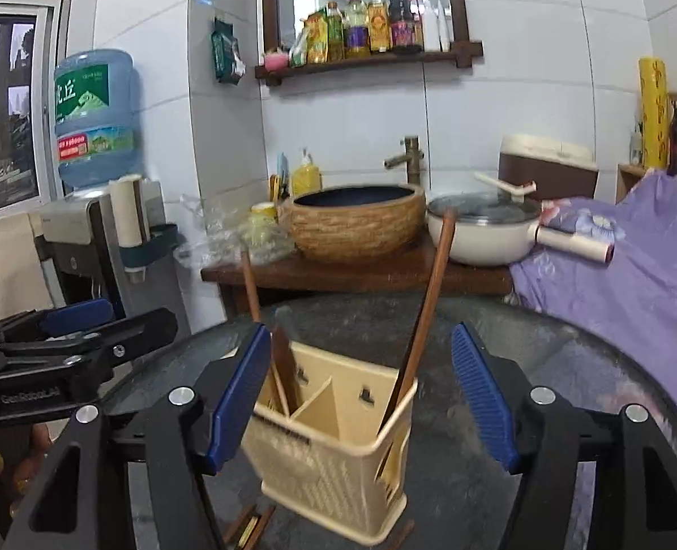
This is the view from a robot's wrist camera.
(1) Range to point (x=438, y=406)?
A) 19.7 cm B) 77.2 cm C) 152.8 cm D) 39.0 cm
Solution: D) 39.0 cm
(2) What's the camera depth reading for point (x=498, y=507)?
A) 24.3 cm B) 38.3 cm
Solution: A) 24.3 cm
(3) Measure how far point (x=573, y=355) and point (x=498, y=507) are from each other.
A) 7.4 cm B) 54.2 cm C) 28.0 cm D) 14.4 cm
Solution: C) 28.0 cm
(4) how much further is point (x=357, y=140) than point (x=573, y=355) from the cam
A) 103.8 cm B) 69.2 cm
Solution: B) 69.2 cm
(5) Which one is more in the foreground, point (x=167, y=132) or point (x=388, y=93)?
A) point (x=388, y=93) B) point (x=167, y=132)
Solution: B) point (x=167, y=132)
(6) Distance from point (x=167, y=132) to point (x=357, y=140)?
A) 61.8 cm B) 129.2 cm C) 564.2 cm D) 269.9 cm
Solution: A) 61.8 cm
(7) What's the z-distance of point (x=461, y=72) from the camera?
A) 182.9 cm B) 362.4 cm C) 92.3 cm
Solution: C) 92.3 cm
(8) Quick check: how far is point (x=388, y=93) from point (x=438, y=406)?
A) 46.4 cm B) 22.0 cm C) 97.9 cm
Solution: C) 97.9 cm
